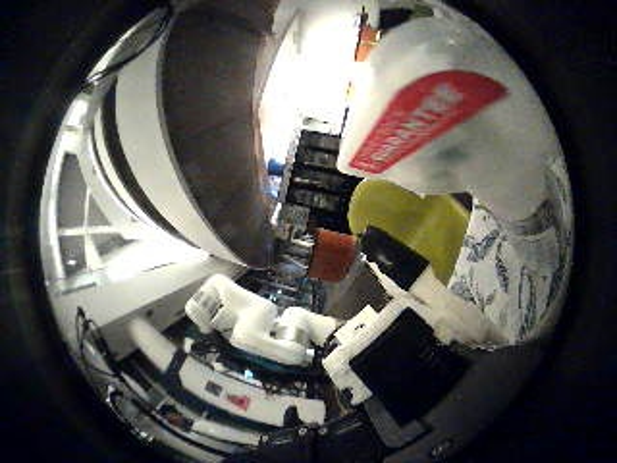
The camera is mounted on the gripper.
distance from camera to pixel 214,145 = 151 centimeters
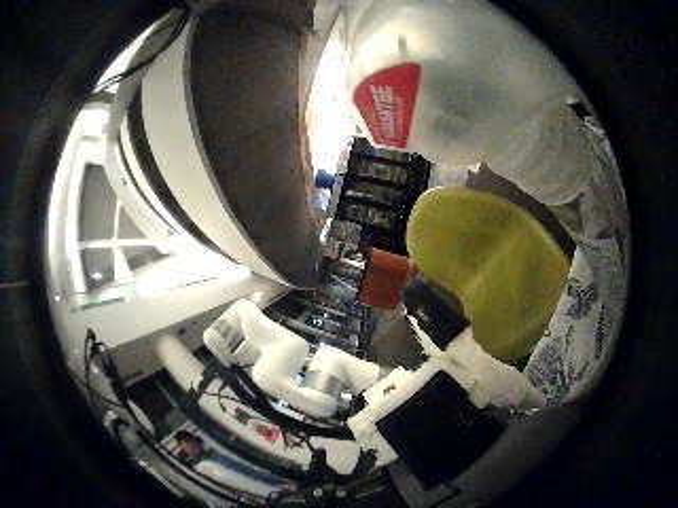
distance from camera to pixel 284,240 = 290 centimeters
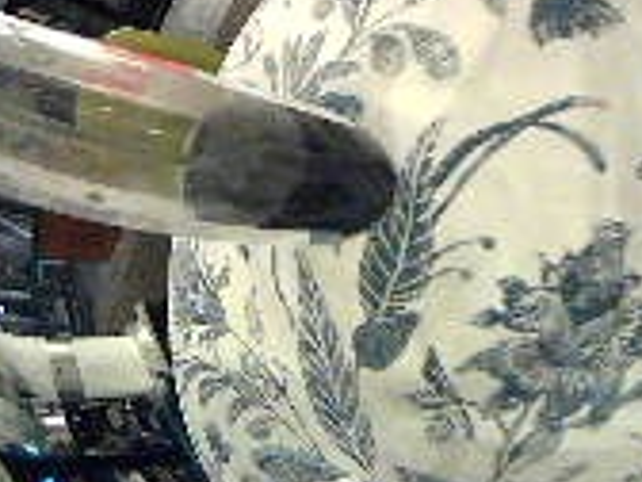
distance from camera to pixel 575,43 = 6 centimeters
